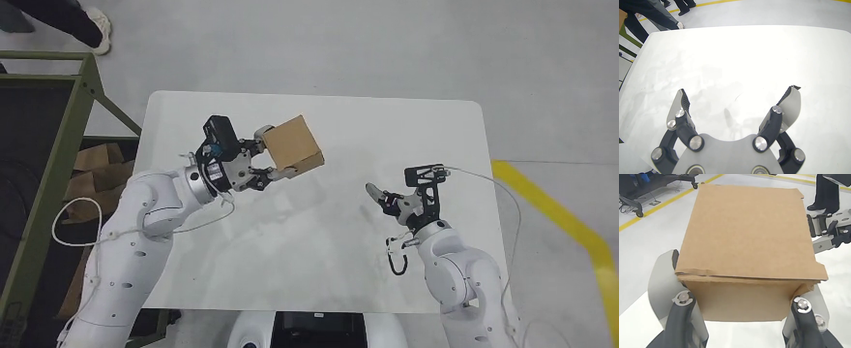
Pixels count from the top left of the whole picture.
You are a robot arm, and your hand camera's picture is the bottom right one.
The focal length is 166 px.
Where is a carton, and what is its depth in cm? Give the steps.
Pixel: (747, 234)
Edges: (680, 250), (814, 258)
Size in pixels = √((814 - 680)² + (258 - 250)²) = 134 px
Actual size ≈ 7.6 cm
Depth = focal length · actual size / size in pixels = 166 · 7.6 / 134 = 9.4 cm
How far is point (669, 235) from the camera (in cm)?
159.1
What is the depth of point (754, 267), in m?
0.088
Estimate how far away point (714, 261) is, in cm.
8.9
